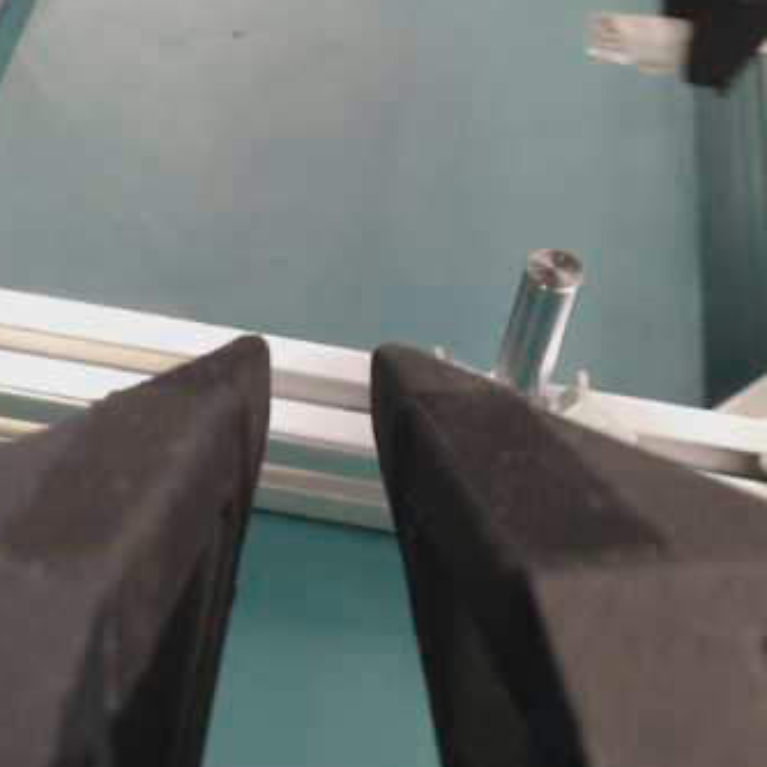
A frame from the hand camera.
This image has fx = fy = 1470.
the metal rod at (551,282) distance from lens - 319 mm
